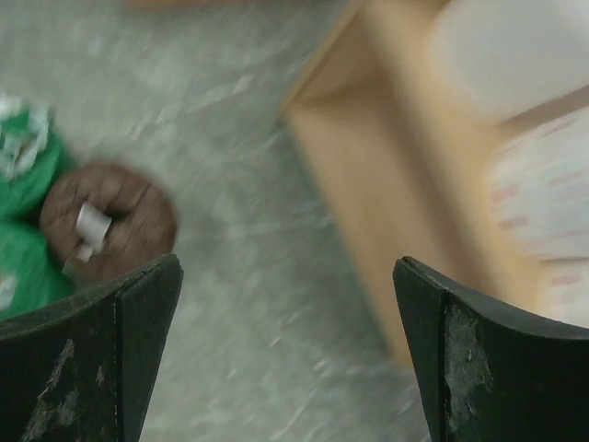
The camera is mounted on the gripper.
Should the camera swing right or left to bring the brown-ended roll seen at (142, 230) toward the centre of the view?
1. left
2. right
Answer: 1
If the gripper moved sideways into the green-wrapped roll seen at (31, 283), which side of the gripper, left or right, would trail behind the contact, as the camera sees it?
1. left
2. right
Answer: 2
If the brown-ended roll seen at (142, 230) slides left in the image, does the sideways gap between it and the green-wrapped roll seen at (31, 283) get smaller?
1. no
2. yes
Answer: 2
